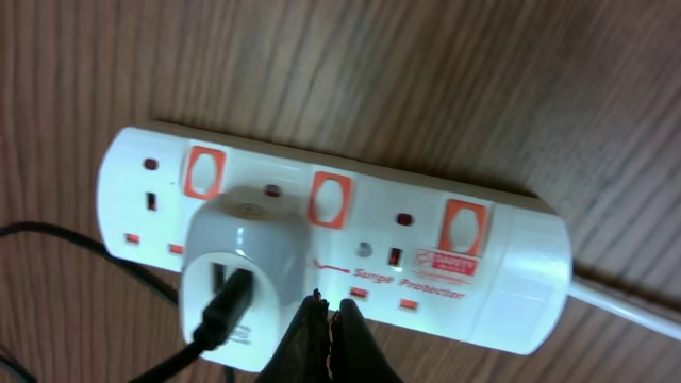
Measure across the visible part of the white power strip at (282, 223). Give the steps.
Real size ~ 20.3 cm
Endpoints: (98, 184), (568, 285)
Size in the image = sqrt((568 - 98)**2 + (285 - 184)**2) = 481 px
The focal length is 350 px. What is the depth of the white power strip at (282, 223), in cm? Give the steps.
Distance = focal length * real size / size in the image = 350 * 20.3 / 481 = 14.8 cm
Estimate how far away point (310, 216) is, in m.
0.142
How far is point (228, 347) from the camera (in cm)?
13.1
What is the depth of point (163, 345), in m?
0.217
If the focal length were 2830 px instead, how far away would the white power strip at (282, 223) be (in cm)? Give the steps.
Distance = focal length * real size / size in the image = 2830 * 20.3 / 481 = 119.4 cm
